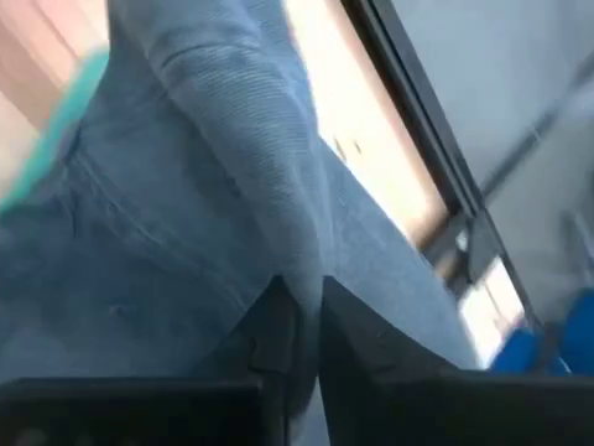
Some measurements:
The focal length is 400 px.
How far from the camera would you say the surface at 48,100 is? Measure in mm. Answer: 244 mm
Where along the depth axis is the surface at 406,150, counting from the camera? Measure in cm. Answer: 41.4 cm
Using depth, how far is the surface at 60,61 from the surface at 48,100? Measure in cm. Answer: 2.7 cm
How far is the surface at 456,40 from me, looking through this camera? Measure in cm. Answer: 182.1 cm
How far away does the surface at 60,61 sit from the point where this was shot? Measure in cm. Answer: 24.7 cm
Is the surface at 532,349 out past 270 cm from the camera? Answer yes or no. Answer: no
